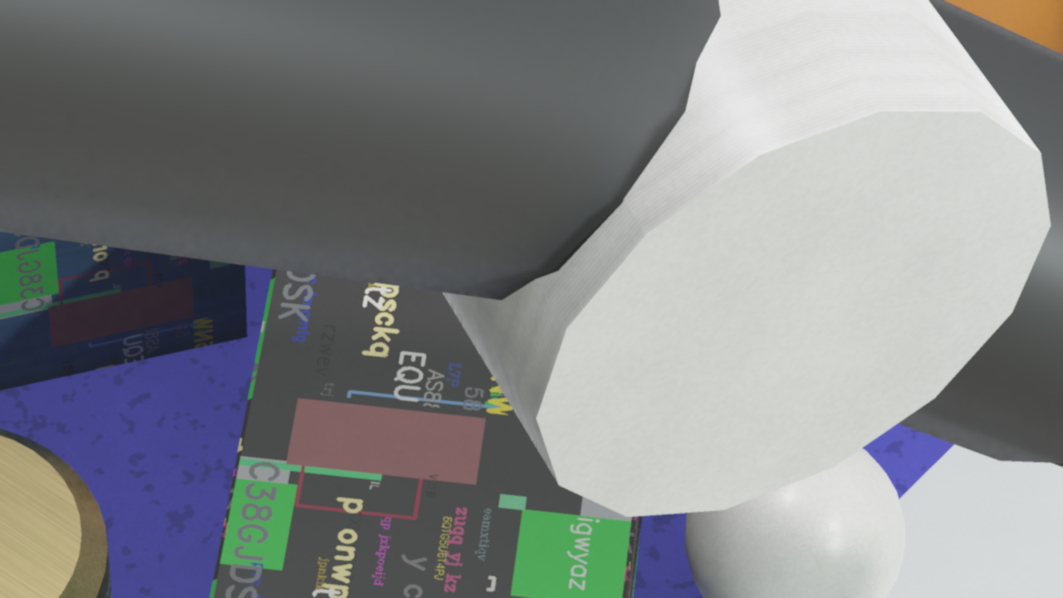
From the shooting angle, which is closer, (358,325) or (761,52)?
(761,52)

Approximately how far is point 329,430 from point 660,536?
10.6 centimetres

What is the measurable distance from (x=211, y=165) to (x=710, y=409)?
96 millimetres

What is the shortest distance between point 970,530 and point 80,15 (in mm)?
509

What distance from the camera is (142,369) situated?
2.868 feet

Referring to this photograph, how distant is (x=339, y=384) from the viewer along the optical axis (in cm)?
77.7

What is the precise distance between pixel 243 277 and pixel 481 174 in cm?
44.4

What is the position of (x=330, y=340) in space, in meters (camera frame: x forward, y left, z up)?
(0.783, 0.037, -0.008)

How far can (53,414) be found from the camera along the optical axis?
34.10 inches

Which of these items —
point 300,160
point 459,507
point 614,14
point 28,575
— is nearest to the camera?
point 300,160

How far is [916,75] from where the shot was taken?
1.486 feet

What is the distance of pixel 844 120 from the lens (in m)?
0.444

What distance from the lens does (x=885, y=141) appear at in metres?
0.449

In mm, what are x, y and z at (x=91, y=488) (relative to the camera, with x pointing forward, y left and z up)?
(855, 88, -38)

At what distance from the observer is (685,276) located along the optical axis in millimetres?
451

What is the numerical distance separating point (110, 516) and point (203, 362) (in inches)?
1.69

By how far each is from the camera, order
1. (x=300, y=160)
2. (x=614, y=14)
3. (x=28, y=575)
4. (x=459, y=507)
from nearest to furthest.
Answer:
(x=300, y=160), (x=614, y=14), (x=28, y=575), (x=459, y=507)

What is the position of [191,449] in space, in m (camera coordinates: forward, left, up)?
(0.862, 0.069, -0.031)

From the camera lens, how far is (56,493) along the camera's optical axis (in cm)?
68.8

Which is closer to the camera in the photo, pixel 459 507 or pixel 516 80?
pixel 516 80

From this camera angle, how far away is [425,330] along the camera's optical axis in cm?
78.5

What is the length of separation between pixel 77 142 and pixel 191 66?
0.013 meters
